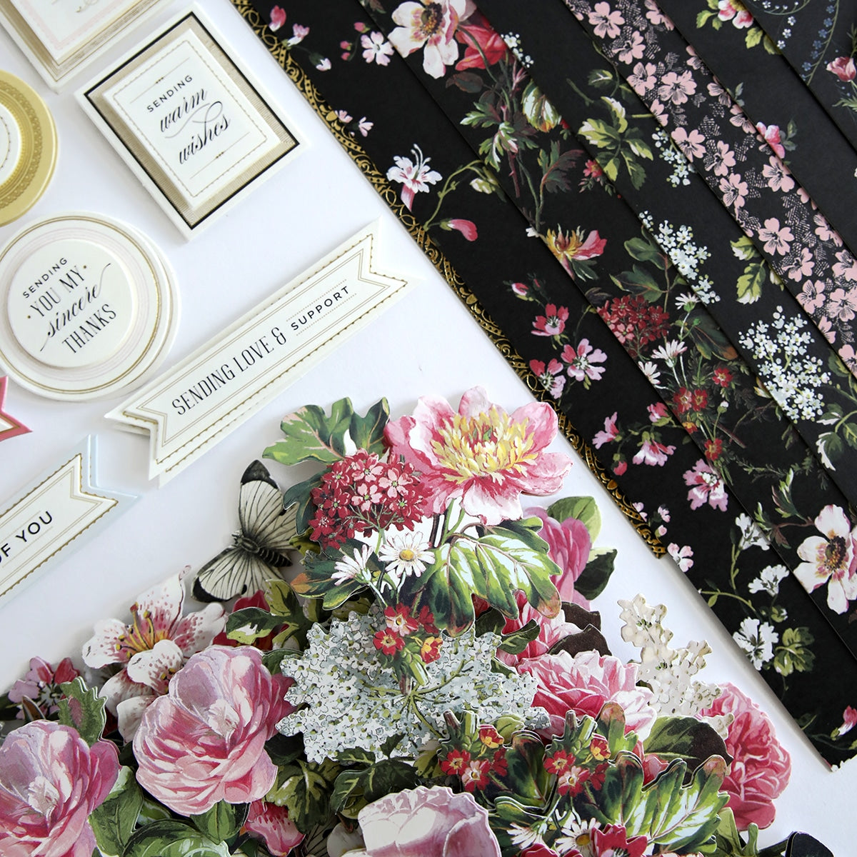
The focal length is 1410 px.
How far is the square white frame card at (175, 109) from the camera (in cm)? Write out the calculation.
Endpoints: (129, 52), (243, 196)
Actual span: about 4.9 cm
Span in pixels = sqrt((243 - 129)^2 + (196 - 52)^2) = 184 px
Distance from the camera = focal length * actual span / span in pixels = 1410 * 4.9 / 184 = 37.5 cm
